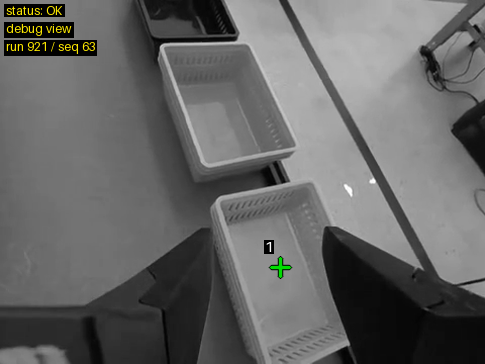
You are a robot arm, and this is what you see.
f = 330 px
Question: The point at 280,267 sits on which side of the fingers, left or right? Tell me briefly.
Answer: Right, that's it.

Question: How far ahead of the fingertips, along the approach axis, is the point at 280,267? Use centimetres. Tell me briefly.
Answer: About 19.7 centimeters, forward only.

